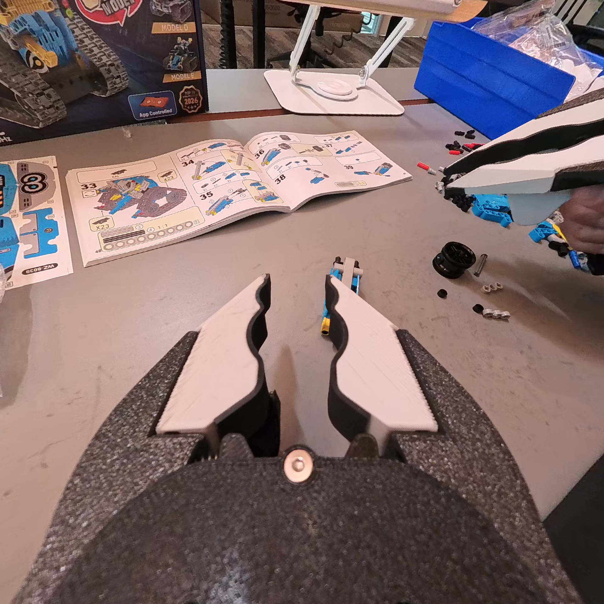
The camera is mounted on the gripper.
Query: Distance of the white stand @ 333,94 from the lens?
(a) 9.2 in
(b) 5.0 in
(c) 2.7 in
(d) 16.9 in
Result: d
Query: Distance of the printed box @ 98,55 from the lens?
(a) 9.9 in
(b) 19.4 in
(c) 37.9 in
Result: a
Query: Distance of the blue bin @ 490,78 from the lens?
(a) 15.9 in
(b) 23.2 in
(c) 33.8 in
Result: a
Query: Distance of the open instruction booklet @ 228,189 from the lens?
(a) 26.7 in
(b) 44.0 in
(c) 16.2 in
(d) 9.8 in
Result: d
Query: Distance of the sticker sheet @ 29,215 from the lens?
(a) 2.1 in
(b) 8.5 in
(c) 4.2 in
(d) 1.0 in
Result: b
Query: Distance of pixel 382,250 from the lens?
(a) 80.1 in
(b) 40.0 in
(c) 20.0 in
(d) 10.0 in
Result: d
